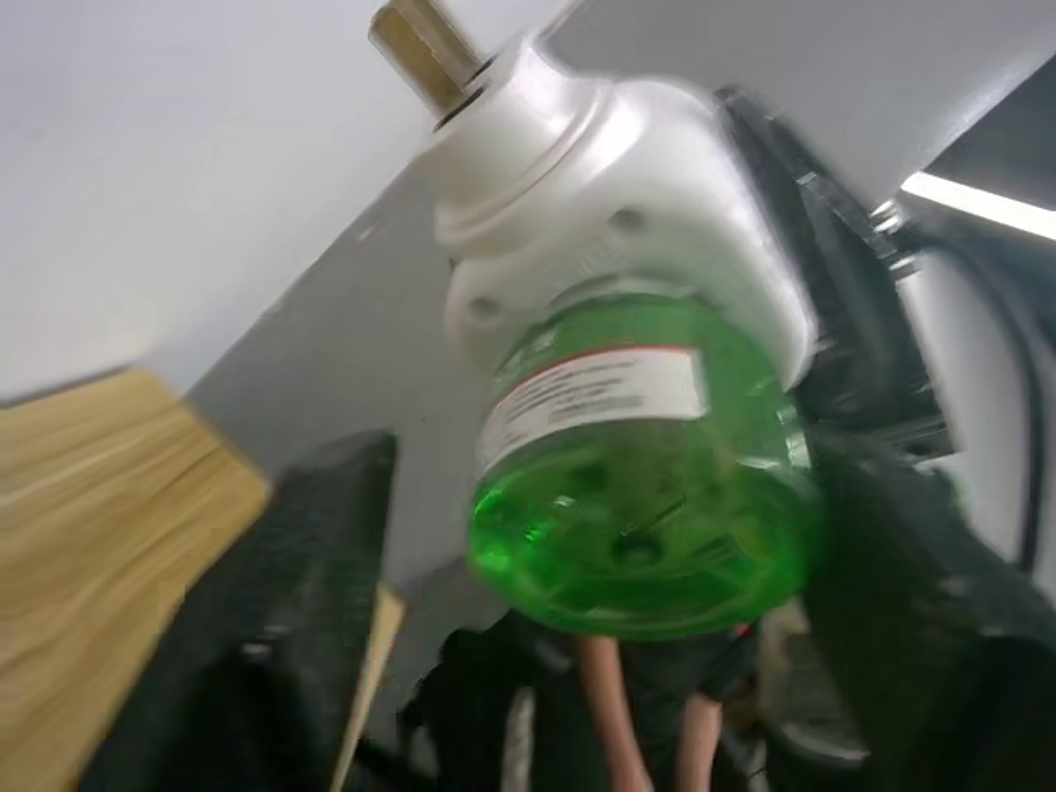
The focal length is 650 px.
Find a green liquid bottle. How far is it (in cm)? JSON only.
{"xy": [647, 507], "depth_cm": 7.8}
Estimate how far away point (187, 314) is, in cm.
50.9
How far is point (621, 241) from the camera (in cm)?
9.2
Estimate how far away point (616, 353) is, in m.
0.081
